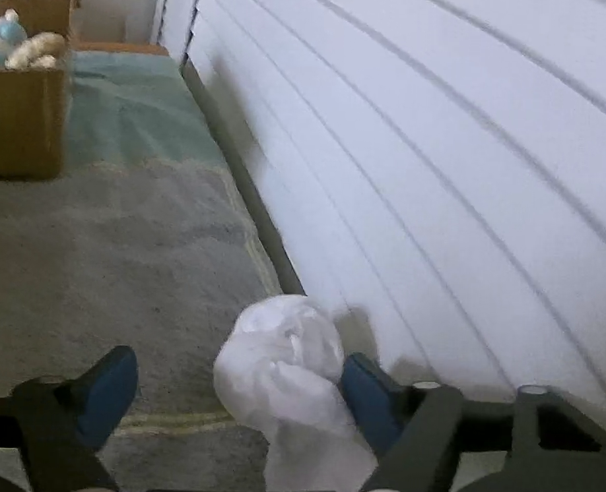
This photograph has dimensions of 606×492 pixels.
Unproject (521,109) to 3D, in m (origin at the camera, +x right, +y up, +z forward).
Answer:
(0.062, 0.038, 0.125)

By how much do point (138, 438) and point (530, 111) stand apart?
0.157m

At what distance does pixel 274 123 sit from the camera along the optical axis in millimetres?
276

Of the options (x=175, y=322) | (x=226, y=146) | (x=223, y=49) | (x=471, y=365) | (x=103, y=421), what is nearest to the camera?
(x=103, y=421)

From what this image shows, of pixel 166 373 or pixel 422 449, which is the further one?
pixel 166 373

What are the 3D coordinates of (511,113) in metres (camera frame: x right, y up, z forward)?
(0.060, 0.037, 0.128)

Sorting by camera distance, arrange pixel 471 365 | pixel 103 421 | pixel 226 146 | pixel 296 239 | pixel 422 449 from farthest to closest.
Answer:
pixel 226 146 > pixel 296 239 > pixel 471 365 > pixel 103 421 > pixel 422 449

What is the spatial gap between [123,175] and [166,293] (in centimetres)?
8.7

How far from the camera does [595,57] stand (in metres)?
0.101

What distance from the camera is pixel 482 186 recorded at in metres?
0.140

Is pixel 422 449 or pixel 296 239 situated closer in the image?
pixel 422 449

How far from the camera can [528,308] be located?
12.5cm

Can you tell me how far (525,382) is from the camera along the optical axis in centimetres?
12.5

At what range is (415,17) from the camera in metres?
0.162

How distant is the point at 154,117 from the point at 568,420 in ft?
0.976

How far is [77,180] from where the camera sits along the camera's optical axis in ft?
0.779

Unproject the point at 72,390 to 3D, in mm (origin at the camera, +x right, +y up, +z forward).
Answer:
(-47, -30, 91)

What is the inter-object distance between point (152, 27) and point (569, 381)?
3.130 ft

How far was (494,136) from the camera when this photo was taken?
0.442 feet

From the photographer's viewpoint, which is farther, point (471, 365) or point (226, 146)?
point (226, 146)

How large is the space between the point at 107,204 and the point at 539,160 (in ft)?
0.632

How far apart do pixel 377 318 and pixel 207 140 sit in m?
0.178

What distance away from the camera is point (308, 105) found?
0.239m
